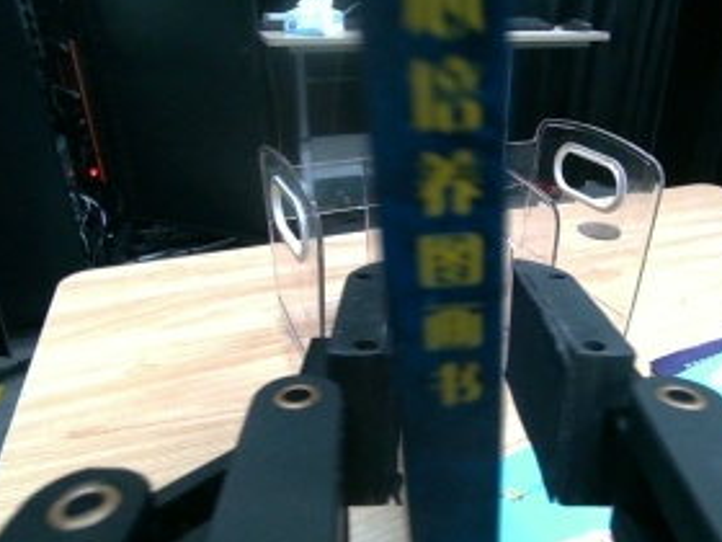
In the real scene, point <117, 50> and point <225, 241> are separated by 0.69 metres, point to point.
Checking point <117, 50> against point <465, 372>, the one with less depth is point <465, 372>.
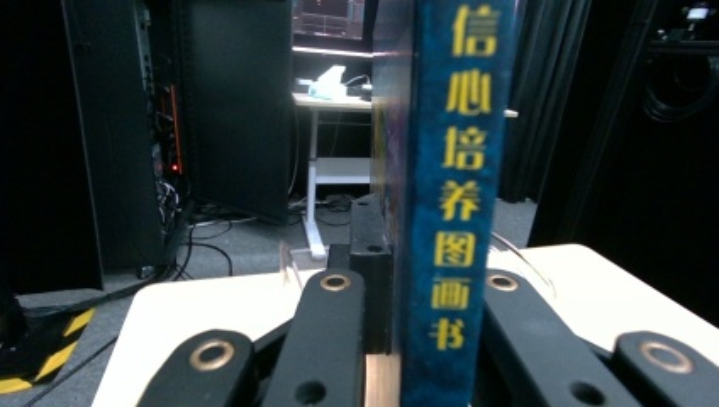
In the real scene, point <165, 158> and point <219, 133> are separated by 0.29 metres, point to point.
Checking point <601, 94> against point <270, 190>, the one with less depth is point <601, 94>.
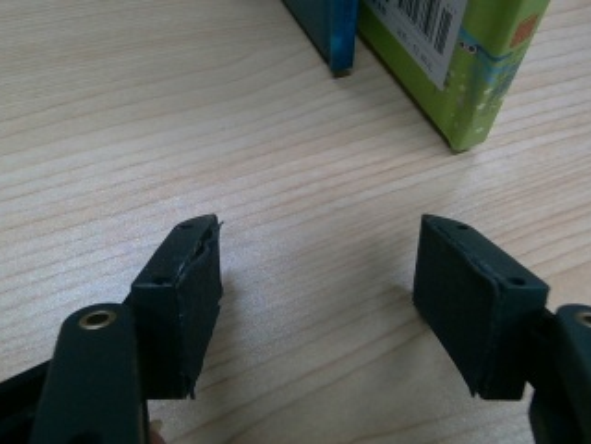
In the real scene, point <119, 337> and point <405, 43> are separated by 0.12 metres, point to point.
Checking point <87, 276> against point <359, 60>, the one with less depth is point <87, 276>.
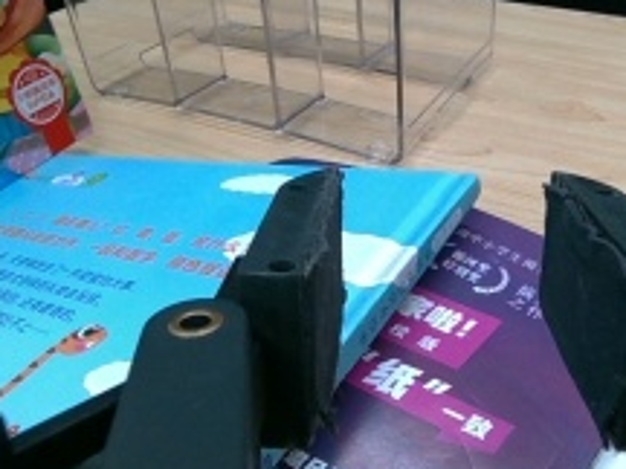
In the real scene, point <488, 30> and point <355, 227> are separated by 0.26 metres, point to point.
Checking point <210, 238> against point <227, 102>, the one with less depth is point <210, 238>.
